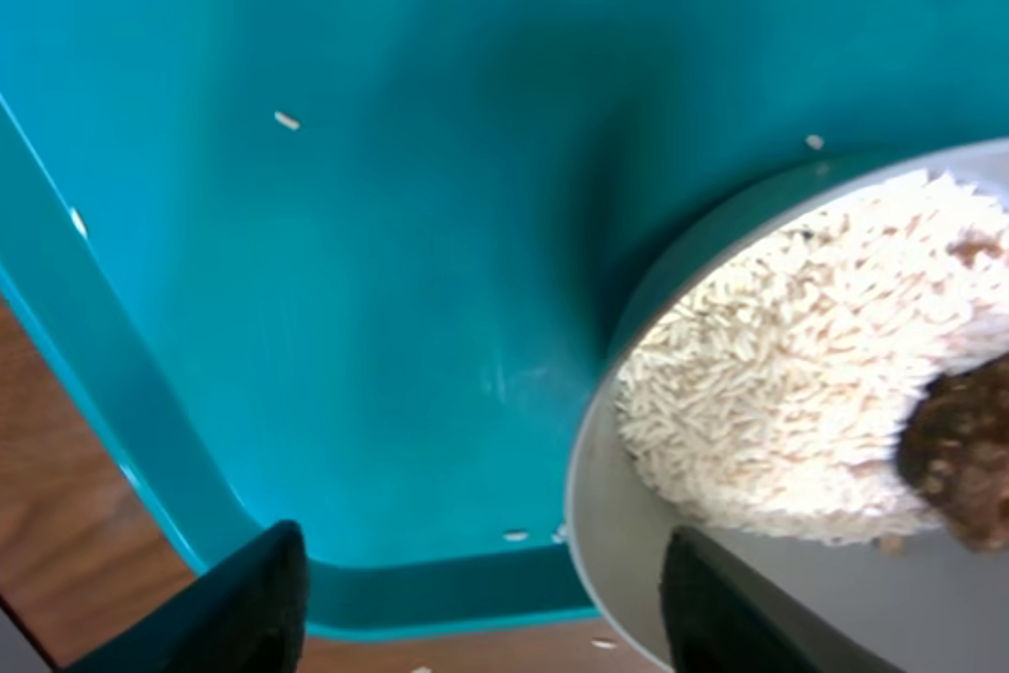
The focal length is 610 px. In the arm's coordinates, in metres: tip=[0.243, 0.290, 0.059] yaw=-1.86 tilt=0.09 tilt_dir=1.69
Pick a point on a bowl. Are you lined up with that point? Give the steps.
Bowl: at (946, 608)
Spot straight below the gripper: (505, 355)
Gap right in the picture ≈ 0.100 m
Gap up in the picture ≈ -0.039 m
Picture right, in the arm's axes = (cos(yaw), sin(yaw)) = (cos(-1.86), sin(-1.86)) = (-0.285, -0.958)
Picture up, in the arm's axes = (-sin(yaw), cos(yaw)) = (0.958, -0.285)
Move = gap right * picture right + gap up * picture up = 0.100 * (-0.285, -0.958) + (-0.039) * (0.958, -0.285) = (-0.066, -0.085) m
Target = tip + move = (0.243, 0.290) + (-0.066, -0.085) = (0.177, 0.205) m
Length of the move = sqrt((-0.066)^2 + (-0.085)^2) = 0.108 m
Lined up (within 0.02 m)? 0.108 >= 0.02, so no
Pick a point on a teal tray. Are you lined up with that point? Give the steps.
Teal tray: at (320, 320)
Spot straight below the gripper: (505, 355)
Gap right in the picture ≈ -0.048 m
Gap up in the picture ≈ 0.007 m
Picture right, in the arm's axes = (cos(yaw), sin(yaw)) = (cos(-1.86), sin(-1.86)) = (-0.285, -0.958)
Picture up, in the arm's axes = (-sin(yaw), cos(yaw)) = (0.958, -0.285)
Move = gap right * picture right + gap up * picture up = -0.048 * (-0.285, -0.958) + 0.007 * (0.958, -0.285) = (0.020, 0.044) m
Target = tip + move = (0.243, 0.290) + (0.020, 0.044) = (0.263, 0.334) m
Length of the move = sqrt(0.020^2 + 0.044^2) = 0.048 m
Lined up (within 0.02 m)? 0.048 >= 0.02, so no
